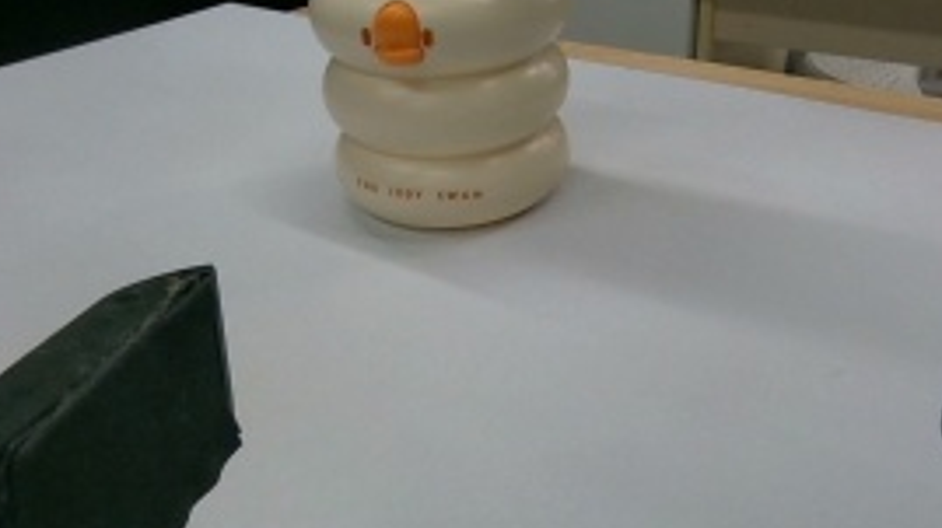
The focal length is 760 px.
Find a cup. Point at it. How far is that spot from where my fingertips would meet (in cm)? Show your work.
Where the fingertips would meet: pixel (576, 288), depth ≈ 11.2 cm
Cup: pixel (449, 68), depth ≈ 27.4 cm
Ahead = object depth - fingertip depth = 27.4 - 11.2 = 16.2 cm
Right of the fingertips ≈ -3.2 cm
Down from the fingertips ≈ -7.0 cm
Distance = √(ahead² + right² + down²) = √(16.2² + (-3.2)² + (-7.0)²) = 17.9 cm
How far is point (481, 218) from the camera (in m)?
0.308
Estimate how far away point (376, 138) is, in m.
0.295
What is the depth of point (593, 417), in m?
0.219
